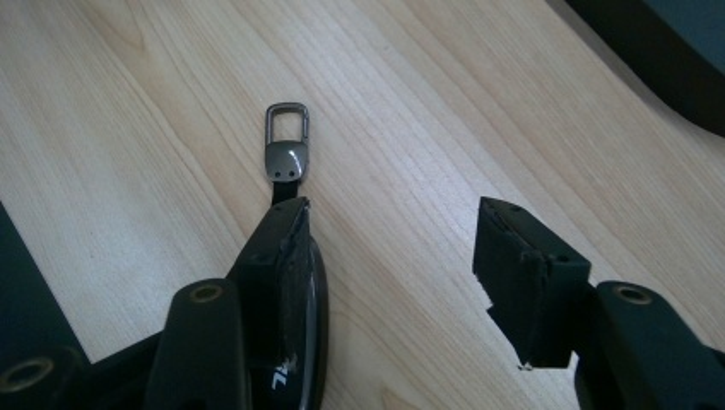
Q1. So how far away from us is the surface at column 679, row 262 in this picture?
A1. Maybe 176 millimetres.

Q2. Is the surface at column 465, row 23 less than 300 millimetres from the camera?
A2. yes

Q3. Give the depth of the surface at column 676, row 113 relative to the camera.
A3. 190 millimetres from the camera.

Q4. What's the range from the camera to the surface at column 238, row 19?
A4. Estimated at 201 millimetres.

Q5. Under 400 millimetres from the camera, the surface at column 672, row 111?
A5. yes

Q6. What's the depth of the surface at column 329, row 175 in this frame?
A6. Around 184 millimetres.

Q7. Quick check: how far is the surface at column 238, row 19 from the surface at column 672, row 111?
A7. Best guess: 234 millimetres.

Q8. Depth reading at the surface at column 619, row 21?
A8. 185 millimetres, roughly.

